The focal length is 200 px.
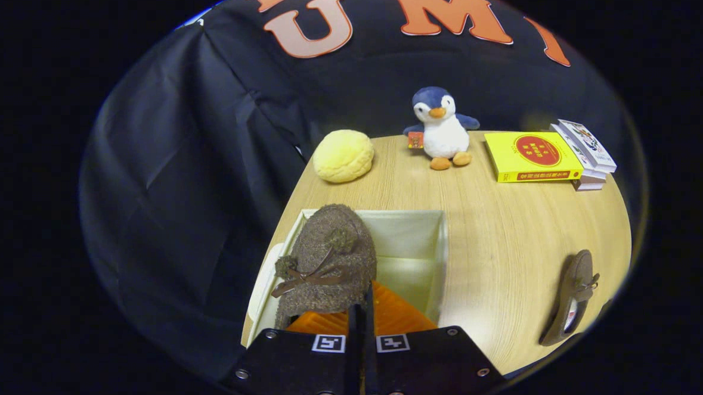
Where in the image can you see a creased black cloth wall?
[171, 160]

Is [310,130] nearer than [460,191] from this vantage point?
No

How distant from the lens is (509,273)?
0.23m

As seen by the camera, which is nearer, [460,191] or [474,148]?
[460,191]

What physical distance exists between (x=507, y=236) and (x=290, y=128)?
34.82 inches

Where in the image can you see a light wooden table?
[511,243]

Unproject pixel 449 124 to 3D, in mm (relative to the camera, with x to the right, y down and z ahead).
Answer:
(221, -195, 378)

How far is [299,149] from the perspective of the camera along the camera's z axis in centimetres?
88.5

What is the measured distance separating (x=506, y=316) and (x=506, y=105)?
651mm

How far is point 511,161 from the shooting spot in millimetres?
331

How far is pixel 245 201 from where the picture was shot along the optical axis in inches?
30.24

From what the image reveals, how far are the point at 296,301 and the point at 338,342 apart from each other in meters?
0.06

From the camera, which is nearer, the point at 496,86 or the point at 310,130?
the point at 496,86

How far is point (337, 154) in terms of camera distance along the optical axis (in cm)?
45.4

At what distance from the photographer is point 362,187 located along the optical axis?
501mm

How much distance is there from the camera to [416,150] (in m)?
0.52

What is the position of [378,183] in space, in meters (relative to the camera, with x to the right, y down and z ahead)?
(0.069, -0.042, 0.489)

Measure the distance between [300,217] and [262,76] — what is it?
2.447 ft

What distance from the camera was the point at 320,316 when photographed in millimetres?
88
